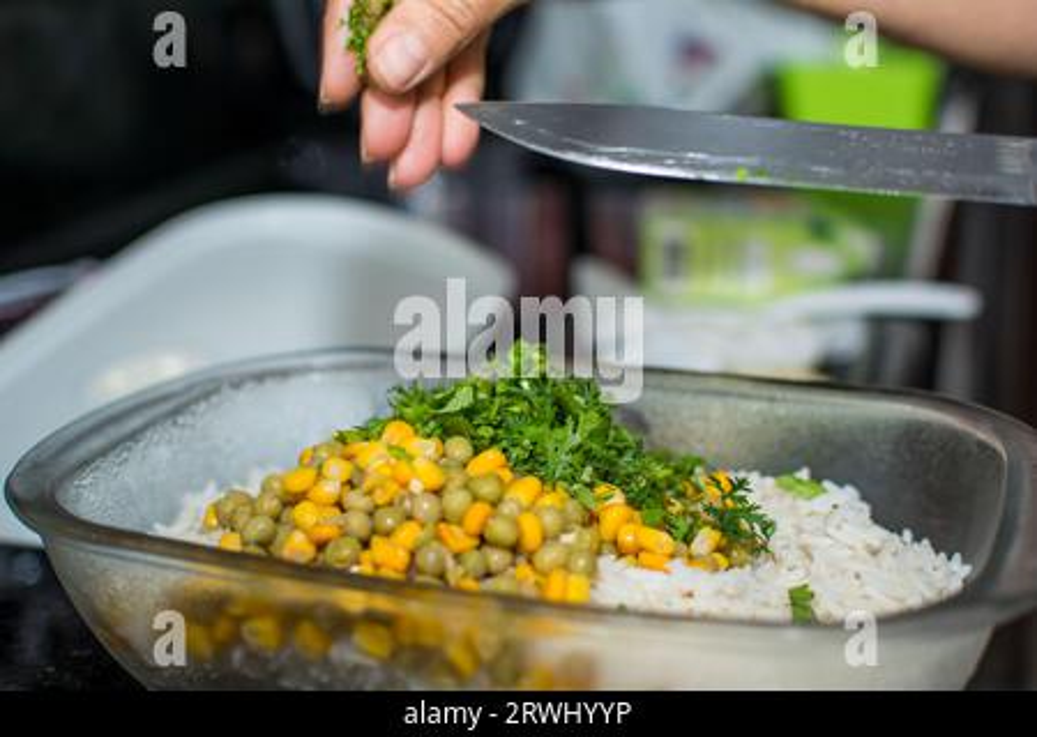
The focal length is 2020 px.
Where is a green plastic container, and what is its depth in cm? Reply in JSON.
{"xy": [867, 107], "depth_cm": 110.4}
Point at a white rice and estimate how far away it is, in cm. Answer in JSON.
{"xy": [757, 588], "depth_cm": 51.1}
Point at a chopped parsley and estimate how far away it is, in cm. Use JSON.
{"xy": [579, 450], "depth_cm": 53.9}
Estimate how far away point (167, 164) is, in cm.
117.0
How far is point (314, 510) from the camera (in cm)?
51.9
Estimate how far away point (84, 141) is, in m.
1.082
